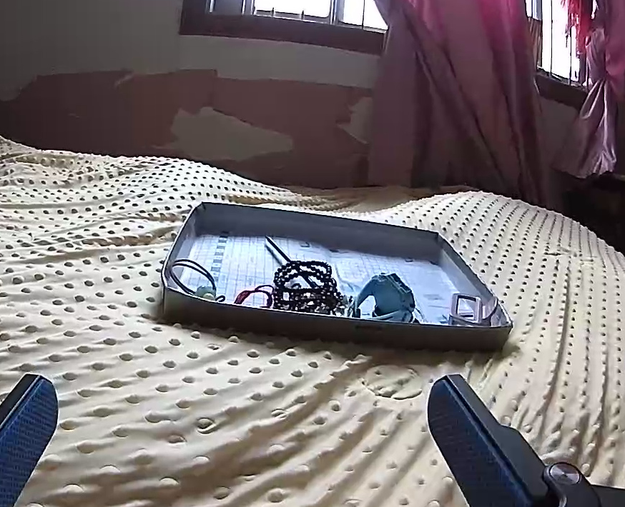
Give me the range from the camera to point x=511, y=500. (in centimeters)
7.0cm

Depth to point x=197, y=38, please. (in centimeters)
121.0cm

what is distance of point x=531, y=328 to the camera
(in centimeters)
45.1cm

